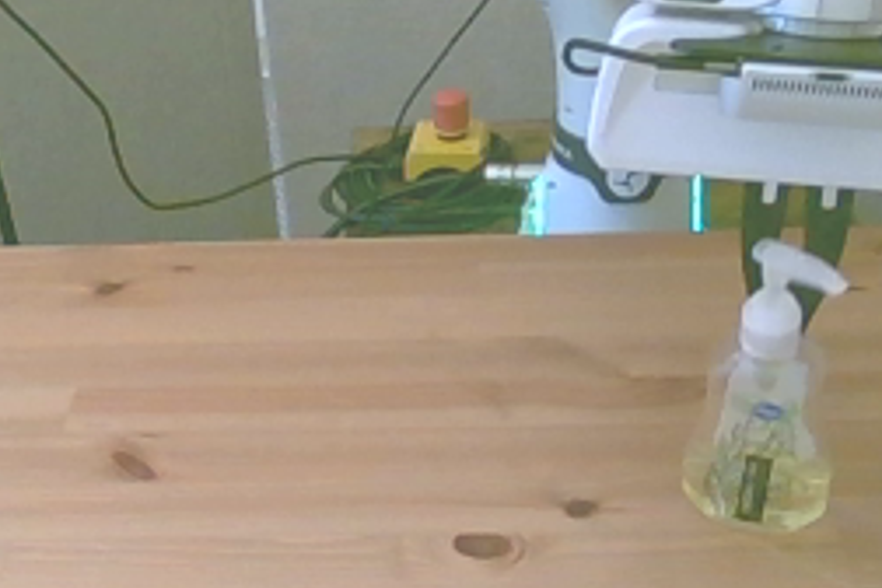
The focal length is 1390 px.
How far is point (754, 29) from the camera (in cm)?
61.4
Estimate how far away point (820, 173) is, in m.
0.625
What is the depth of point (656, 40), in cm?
61.3
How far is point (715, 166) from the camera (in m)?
0.633
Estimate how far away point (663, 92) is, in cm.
62.5
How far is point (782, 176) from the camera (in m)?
0.630
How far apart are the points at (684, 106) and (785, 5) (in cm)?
6.7
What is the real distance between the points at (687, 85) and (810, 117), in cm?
5.6
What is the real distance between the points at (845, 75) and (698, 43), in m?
0.066
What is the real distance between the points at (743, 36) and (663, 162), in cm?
6.7
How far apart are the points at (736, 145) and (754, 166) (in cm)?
1.3
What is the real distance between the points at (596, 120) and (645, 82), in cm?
2.8
